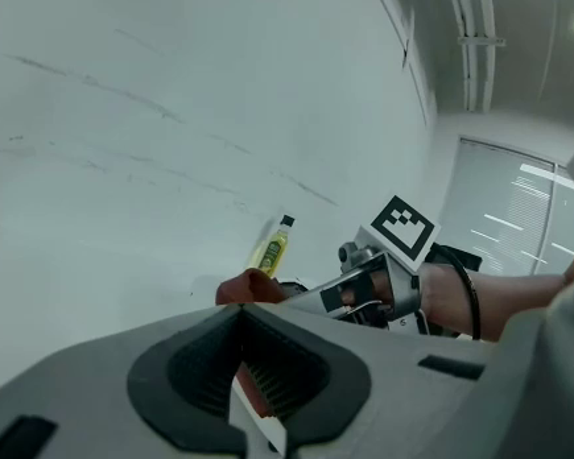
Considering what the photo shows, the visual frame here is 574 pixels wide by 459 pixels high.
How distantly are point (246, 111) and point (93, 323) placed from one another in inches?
19.52

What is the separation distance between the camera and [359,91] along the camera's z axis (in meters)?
0.696

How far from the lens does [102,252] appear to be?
0.945 feet

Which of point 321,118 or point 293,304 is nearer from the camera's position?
point 293,304

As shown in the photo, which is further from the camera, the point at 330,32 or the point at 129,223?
the point at 330,32

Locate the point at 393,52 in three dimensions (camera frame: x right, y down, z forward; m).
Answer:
(0.645, -0.921, 0.827)

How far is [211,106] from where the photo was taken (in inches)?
13.66

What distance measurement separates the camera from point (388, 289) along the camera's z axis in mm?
180

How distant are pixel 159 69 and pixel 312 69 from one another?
437mm

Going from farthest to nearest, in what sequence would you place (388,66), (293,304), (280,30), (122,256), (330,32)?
(388,66) → (330,32) → (280,30) → (122,256) → (293,304)

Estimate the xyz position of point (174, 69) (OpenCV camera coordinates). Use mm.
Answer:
(-196, -304, 263)

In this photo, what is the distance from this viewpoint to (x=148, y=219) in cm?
34.5

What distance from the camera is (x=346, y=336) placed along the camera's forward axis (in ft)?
0.251

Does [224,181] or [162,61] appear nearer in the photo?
[162,61]

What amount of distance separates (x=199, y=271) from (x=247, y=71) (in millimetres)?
495

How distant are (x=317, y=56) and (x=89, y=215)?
73.0 cm

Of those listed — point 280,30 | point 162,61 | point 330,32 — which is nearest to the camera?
point 162,61

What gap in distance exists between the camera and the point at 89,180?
23.5 cm

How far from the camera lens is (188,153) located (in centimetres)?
35.4

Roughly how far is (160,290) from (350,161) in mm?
800

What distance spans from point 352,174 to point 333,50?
1.612ft

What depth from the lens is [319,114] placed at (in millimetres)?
582

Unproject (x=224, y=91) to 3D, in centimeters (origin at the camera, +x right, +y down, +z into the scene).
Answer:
(-12.1, -29.7, 35.3)
